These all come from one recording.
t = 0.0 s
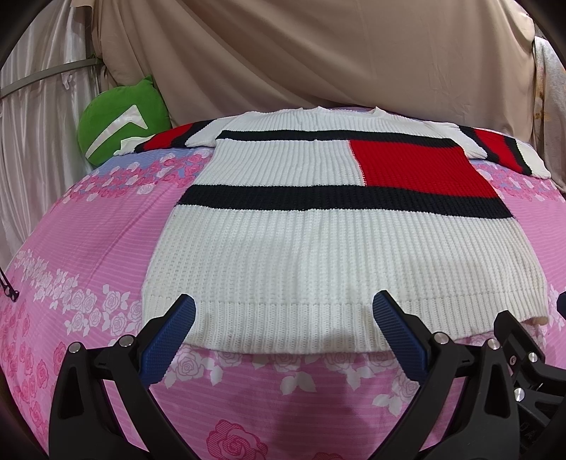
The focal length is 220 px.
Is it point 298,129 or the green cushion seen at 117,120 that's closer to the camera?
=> point 298,129
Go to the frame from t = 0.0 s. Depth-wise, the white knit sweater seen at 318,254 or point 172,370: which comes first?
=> point 172,370
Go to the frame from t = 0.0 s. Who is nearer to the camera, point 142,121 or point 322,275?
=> point 322,275
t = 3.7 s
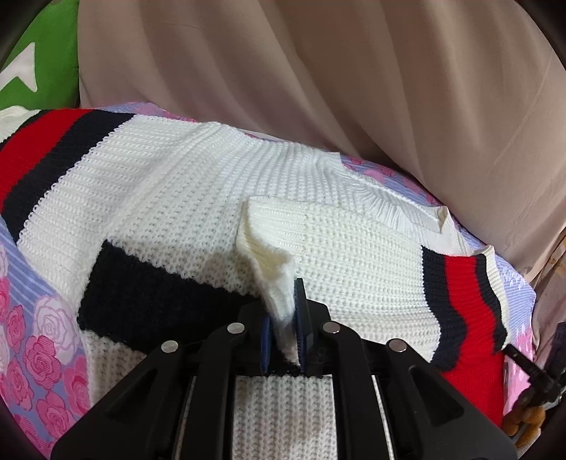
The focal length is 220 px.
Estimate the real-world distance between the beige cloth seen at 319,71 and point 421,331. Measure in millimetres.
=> 240
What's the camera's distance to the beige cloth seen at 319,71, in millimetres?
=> 167
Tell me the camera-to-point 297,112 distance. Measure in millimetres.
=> 213
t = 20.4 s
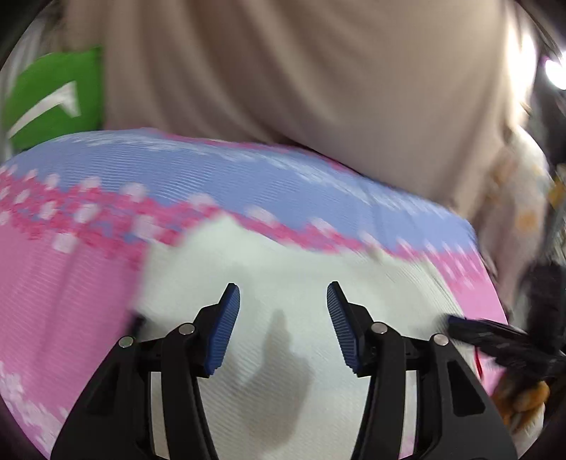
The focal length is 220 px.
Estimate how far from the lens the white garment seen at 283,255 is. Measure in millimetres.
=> 259
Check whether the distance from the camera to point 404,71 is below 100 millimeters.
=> No.
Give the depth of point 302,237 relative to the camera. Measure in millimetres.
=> 309
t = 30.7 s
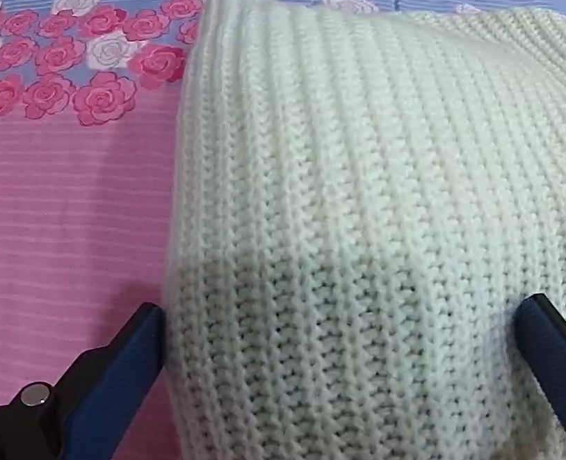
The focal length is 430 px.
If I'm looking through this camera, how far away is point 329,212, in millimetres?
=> 106
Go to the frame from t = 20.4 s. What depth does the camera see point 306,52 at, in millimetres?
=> 301
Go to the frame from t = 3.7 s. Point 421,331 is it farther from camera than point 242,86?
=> No.
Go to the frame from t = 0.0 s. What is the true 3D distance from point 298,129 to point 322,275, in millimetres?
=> 291
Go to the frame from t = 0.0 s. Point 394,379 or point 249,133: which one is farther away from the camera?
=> point 249,133
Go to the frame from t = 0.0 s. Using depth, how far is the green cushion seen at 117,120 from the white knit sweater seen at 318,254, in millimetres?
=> 714
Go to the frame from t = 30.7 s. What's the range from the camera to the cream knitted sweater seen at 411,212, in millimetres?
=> 106
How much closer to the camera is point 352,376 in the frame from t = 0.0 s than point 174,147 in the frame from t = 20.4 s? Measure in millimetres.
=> 239
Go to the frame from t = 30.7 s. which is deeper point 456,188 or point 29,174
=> point 29,174
